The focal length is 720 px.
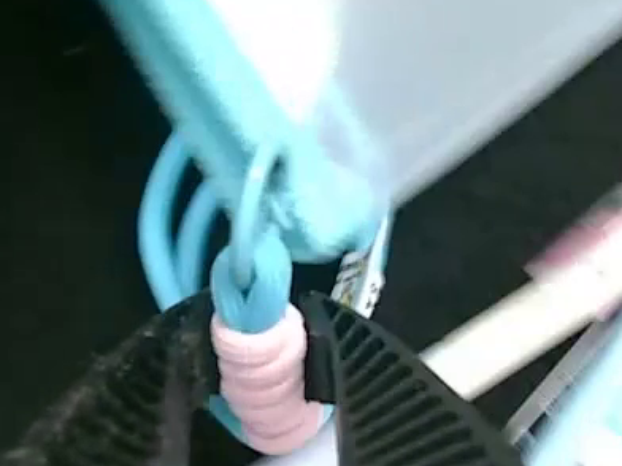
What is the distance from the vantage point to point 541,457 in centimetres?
18.0

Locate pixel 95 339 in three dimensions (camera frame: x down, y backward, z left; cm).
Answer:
(2.2, -15.0, 4.5)

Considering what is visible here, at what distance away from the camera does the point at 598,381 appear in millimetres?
185

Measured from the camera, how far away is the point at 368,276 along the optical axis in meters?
0.174

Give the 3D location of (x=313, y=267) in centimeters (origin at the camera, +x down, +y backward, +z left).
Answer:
(0.8, -17.3, -0.1)

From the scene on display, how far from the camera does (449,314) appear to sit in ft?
0.628

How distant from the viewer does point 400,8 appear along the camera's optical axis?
19.5 cm

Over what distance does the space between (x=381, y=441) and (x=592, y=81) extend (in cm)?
16.5

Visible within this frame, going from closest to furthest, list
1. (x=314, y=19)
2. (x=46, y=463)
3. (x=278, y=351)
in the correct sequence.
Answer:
(x=46, y=463)
(x=278, y=351)
(x=314, y=19)

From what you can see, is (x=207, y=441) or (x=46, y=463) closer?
(x=46, y=463)

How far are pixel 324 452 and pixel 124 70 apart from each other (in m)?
0.095

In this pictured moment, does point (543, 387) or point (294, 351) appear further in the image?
point (543, 387)

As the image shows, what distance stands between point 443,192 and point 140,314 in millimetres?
87

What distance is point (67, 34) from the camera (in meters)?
0.151

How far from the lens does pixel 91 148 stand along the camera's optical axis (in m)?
0.152

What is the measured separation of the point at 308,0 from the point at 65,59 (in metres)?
0.064

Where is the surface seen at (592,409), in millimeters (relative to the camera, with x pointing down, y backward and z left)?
(45, -182, -71)

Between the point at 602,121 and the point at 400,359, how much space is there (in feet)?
0.470

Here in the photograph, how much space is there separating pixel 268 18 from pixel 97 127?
0.171 ft

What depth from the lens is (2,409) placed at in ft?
0.463

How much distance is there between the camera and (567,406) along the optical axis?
185 millimetres

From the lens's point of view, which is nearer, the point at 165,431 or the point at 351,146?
the point at 165,431

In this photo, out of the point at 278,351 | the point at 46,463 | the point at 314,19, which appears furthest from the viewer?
the point at 314,19
